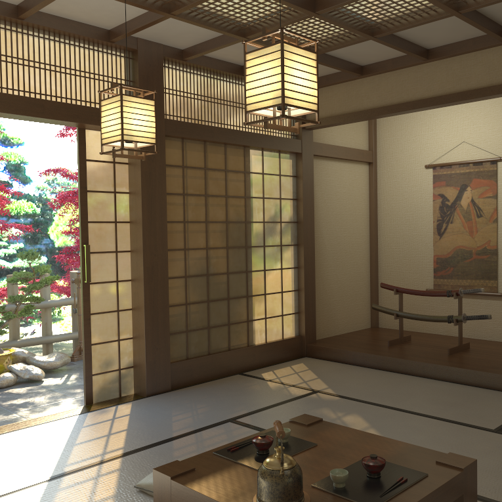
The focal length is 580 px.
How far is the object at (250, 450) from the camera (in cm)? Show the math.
Edges: (214, 453), (316, 444)
Actual span ~ 48.0 cm
Apparent span = sqrt((316 - 214)**2 + (453 - 444)**2) = 102 px
Distance = focal length * actual span / apparent span = 580 * 48.0 / 102 = 272.9 cm
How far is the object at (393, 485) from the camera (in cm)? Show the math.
Edges: (379, 497), (404, 477)
Actual span ~ 12.5 cm
Apparent span = sqrt((404 - 379)**2 + (497 - 477)**2) = 32 px
Distance = focal length * actual span / apparent span = 580 * 12.5 / 32 = 226.6 cm
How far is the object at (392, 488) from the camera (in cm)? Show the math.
Edges: (379, 496), (408, 479)
Actual span ~ 13.0 cm
Apparent span = sqrt((408 - 379)**2 + (496 - 479)**2) = 34 px
Distance = focal length * actual span / apparent span = 580 * 13.0 / 34 = 221.8 cm
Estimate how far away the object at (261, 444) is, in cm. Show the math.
Edges: (251, 441), (273, 441)
Actual span ~ 10.0 cm
Apparent span = 273 - 251 = 22 px
Distance = focal length * actual span / apparent span = 580 * 10.0 / 22 = 263.6 cm
